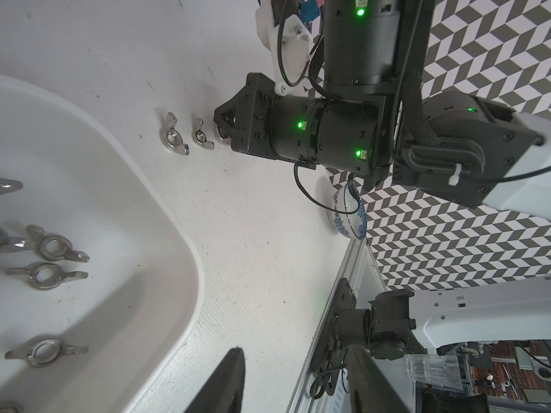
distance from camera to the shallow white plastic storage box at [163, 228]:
0.16 m.
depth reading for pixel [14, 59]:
0.16 m.
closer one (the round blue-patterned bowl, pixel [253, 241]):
Pixel [253, 241].
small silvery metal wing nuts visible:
True.
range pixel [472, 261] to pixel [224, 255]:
0.58 m.
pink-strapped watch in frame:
False.
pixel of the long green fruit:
No long green fruit in this image.
